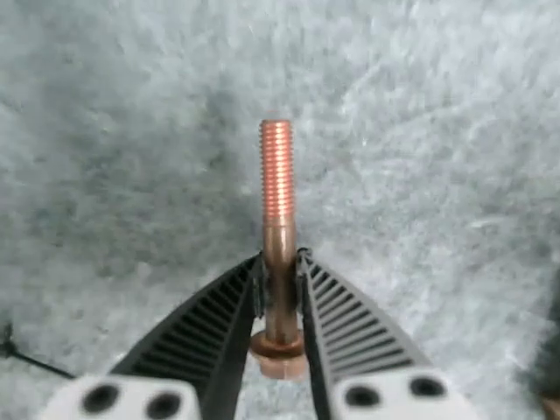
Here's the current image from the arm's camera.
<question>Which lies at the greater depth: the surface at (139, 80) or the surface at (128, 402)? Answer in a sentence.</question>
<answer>Ranking the surface at (139, 80) and the surface at (128, 402) by depth, the farther comes out as the surface at (139, 80).</answer>
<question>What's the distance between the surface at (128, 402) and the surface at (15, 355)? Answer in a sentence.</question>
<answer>The segment joining the surface at (128, 402) and the surface at (15, 355) has a length of 119 mm.</answer>
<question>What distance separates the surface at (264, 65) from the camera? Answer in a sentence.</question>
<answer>Measured from the camera, the surface at (264, 65) is 157 mm away.</answer>
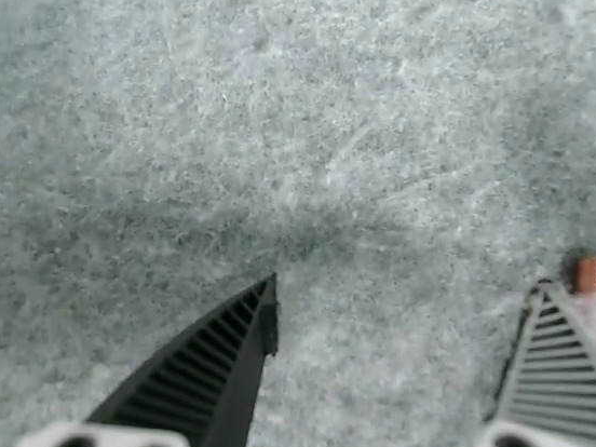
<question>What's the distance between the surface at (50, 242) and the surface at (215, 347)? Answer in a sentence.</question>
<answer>The segment joining the surface at (50, 242) and the surface at (215, 347) has a length of 95 mm.</answer>
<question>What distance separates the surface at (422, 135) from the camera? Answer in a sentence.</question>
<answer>Measured from the camera, the surface at (422, 135) is 177 mm away.</answer>
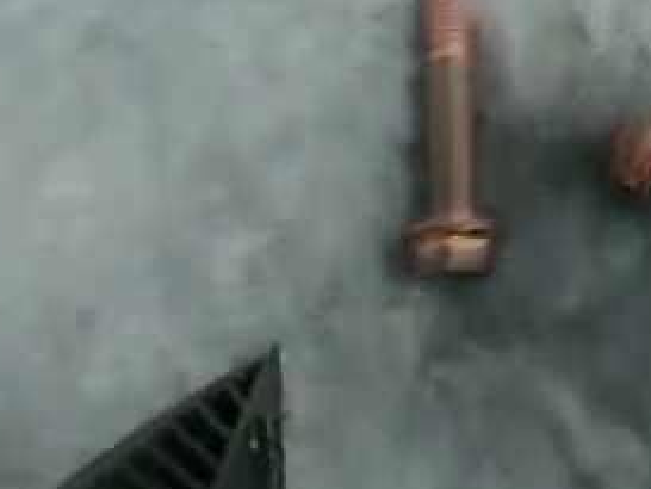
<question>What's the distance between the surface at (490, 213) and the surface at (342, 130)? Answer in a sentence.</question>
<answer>The segment joining the surface at (490, 213) and the surface at (342, 130) has a length of 37 mm.</answer>
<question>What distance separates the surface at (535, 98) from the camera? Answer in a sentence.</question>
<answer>Measured from the camera, the surface at (535, 98) is 230 mm away.</answer>
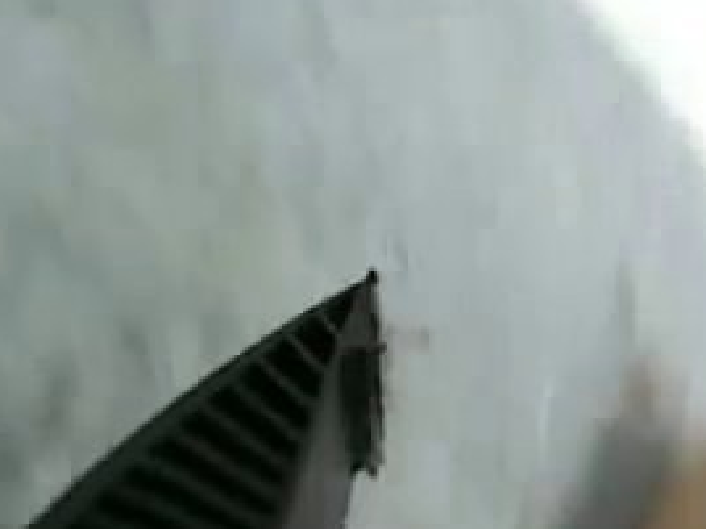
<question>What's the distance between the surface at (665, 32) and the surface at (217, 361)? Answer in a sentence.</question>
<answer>The segment joining the surface at (665, 32) and the surface at (217, 361) has a length of 341 mm.</answer>
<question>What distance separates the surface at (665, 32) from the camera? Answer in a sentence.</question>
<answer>Measured from the camera, the surface at (665, 32) is 529 mm away.</answer>
